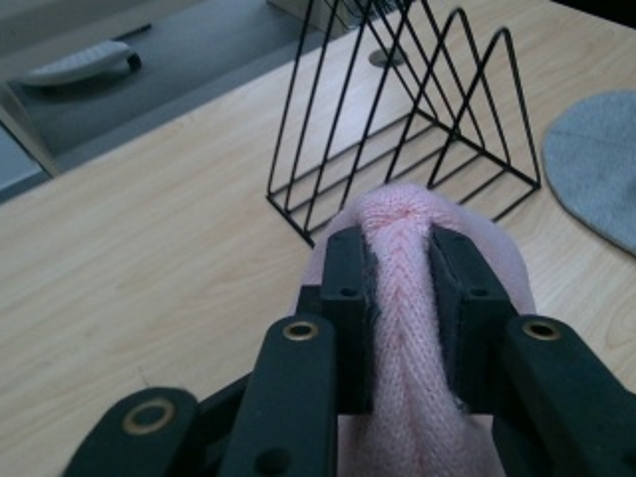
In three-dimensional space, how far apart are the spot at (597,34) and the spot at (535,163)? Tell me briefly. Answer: It's about 28.6 cm.
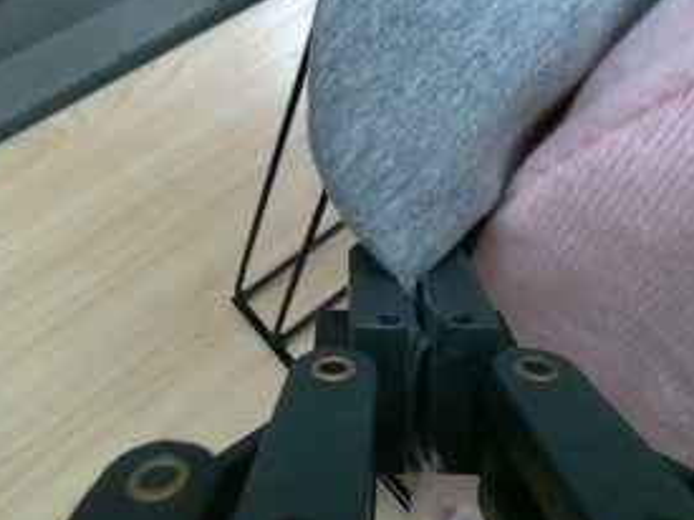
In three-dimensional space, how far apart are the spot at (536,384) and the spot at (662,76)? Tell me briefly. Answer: It's about 5.9 cm.
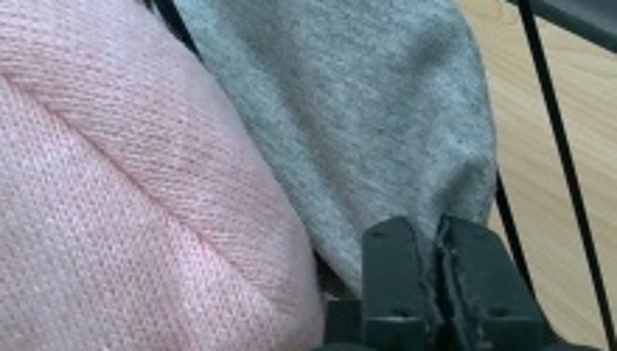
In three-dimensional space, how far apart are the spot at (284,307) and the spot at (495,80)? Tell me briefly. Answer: It's about 30.1 cm.
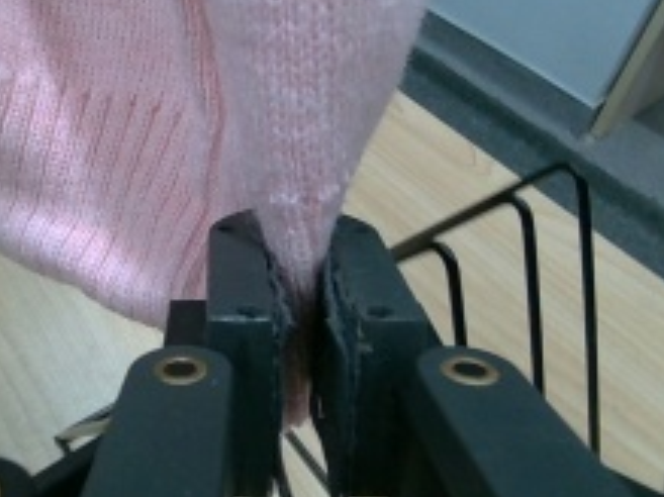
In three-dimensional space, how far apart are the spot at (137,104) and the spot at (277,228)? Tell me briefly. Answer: It's about 5.5 cm.
